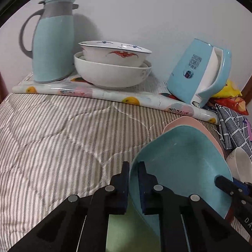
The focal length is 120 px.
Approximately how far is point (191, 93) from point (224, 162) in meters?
0.214

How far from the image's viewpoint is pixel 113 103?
0.836 feet

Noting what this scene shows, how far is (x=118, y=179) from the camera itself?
0.291 ft

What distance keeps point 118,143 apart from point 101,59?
16.3cm

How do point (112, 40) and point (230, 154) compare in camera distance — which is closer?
point (230, 154)

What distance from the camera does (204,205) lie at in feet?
0.168

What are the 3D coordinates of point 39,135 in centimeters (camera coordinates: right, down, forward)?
(-15.2, 1.4, 16.8)

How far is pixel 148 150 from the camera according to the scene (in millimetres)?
138

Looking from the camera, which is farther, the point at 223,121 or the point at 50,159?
the point at 223,121

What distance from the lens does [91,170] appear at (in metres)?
0.155

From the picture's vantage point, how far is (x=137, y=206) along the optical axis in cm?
9.7

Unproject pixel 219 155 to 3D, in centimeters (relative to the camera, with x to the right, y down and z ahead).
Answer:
(14.3, 4.3, 13.7)

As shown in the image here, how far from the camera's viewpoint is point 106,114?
0.228 metres

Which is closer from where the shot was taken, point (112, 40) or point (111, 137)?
point (111, 137)

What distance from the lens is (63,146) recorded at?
0.169 meters

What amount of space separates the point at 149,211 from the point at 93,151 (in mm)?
132

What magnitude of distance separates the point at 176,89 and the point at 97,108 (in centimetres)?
22.7
